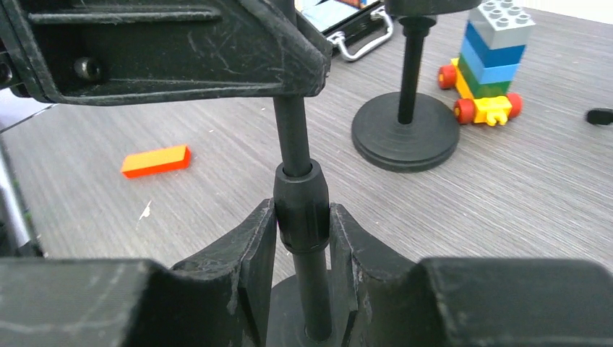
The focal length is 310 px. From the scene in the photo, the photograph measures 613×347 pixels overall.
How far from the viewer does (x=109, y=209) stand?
0.342m

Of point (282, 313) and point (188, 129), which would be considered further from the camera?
point (188, 129)

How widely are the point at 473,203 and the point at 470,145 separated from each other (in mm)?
73

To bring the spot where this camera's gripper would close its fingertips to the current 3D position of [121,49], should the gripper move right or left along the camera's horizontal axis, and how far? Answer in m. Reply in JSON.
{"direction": "left", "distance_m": 0.055}

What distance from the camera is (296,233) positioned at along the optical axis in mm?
137

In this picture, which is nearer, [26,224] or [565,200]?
[565,200]

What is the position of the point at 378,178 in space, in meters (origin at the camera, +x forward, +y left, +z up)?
(0.314, -0.070, -0.004)

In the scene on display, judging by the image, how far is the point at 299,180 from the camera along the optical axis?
12.5cm

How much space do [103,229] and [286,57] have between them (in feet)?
1.071

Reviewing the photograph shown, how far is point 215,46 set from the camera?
3.67 inches

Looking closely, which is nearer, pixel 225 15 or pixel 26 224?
pixel 225 15

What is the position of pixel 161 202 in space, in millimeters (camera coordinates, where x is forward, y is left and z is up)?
(337, 159, -30)

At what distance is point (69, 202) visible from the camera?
0.358 metres

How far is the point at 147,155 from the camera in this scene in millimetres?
371

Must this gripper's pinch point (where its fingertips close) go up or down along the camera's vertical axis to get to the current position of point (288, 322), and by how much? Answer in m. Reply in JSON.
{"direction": "down", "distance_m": 0.090}

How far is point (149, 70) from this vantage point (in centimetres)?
9.9

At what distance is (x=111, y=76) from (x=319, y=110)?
0.306 meters

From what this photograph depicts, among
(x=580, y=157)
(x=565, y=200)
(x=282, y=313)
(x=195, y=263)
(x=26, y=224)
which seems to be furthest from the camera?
(x=26, y=224)

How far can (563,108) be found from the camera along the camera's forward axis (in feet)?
1.099

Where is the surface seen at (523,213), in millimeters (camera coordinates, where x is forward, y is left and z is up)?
(268, -186, -34)

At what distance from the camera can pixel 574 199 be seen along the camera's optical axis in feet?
0.882

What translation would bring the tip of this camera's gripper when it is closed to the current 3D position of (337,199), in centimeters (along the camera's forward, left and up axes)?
(15.6, -3.2, -0.7)

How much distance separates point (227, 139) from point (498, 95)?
305mm

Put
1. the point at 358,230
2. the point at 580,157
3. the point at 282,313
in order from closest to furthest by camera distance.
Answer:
the point at 358,230, the point at 282,313, the point at 580,157

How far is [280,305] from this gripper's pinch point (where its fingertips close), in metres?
0.118

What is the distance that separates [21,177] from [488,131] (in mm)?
568

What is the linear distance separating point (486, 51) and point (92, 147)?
0.479m
